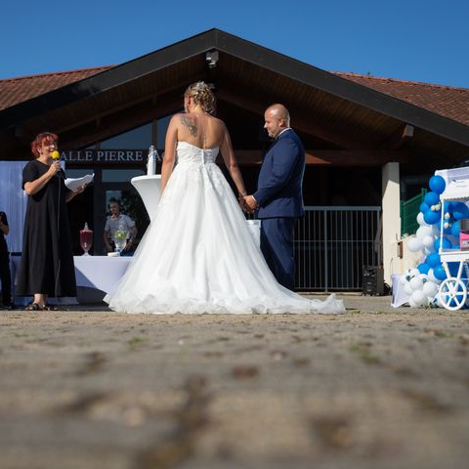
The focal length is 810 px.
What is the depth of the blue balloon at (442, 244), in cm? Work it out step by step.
Edge pixels: (433, 245), (452, 245)
True size ≈ 25.5 cm
Size in pixels = 452 − 433 = 19 px
Distance from the camera = focal length × true size / size in pixels = 810 × 25.5 / 19 = 1087.1 cm
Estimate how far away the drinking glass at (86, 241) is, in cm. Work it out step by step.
Edge pixels: (86, 228), (86, 254)
True size ≈ 32.7 cm
Size in pixels = 254 − 228 = 26 px
Distance from the camera = focal length × true size / size in pixels = 810 × 32.7 / 26 = 1018.7 cm
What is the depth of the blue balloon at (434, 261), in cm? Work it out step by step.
Edge pixels: (433, 252), (433, 269)
True size ≈ 22.1 cm
Size in pixels = 269 − 252 = 17 px
Distance from the camera = focal length × true size / size in pixels = 810 × 22.1 / 17 = 1053.0 cm
